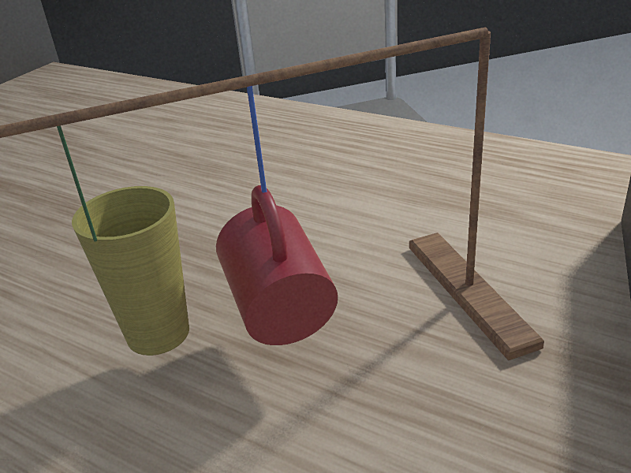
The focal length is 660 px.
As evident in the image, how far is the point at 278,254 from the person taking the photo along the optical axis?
1.408 feet

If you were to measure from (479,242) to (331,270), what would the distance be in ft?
0.461

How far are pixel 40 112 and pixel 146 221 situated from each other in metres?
0.599

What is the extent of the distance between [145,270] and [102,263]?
0.088 feet

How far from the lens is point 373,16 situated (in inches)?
66.76

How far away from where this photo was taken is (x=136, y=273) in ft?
1.399

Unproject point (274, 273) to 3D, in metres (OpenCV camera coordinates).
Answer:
(-0.026, 0.024, 0.428)

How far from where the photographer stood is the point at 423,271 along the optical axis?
1.913 feet

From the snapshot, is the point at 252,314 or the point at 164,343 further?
the point at 164,343

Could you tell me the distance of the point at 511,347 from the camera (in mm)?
481

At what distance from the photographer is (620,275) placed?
557mm

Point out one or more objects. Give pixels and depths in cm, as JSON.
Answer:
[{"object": "cup", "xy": [138, 265], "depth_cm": 42.3}, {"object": "mug", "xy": [274, 273], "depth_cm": 42.8}]

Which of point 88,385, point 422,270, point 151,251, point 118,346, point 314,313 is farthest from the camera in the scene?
point 422,270

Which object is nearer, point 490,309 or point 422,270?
point 490,309

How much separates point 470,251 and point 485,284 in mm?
38

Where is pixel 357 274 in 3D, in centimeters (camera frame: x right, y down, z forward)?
(3.8, 3.4, 58.7)

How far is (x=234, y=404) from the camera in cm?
47.3

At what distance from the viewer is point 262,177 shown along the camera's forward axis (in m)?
0.425
